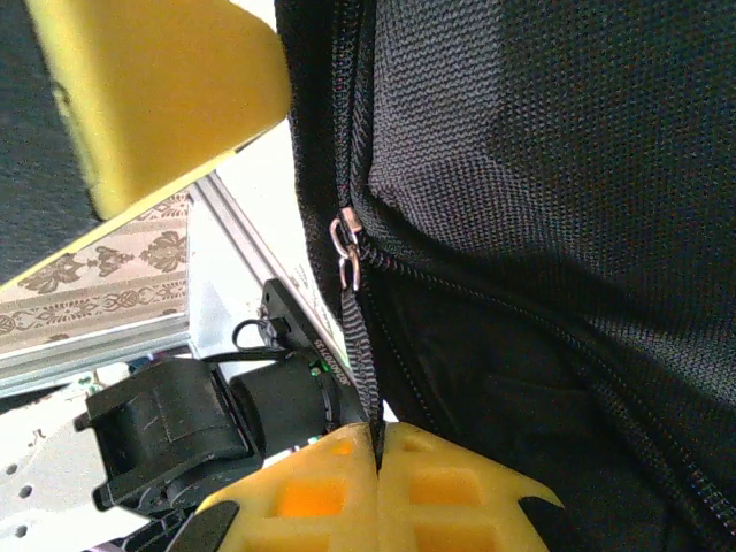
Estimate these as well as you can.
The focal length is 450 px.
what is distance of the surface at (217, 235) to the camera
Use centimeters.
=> 48.0 cm, roughly.
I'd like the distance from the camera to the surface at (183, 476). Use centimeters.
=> The camera is 24.7 cm from the surface at (183, 476).
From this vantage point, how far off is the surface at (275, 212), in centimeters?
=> I'd say 36.4 cm.
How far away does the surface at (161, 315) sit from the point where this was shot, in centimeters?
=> Depth: 64.4 cm.
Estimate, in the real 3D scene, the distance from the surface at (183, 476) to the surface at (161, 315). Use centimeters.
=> Close to 44.7 cm.
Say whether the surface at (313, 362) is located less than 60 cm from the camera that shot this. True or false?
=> True
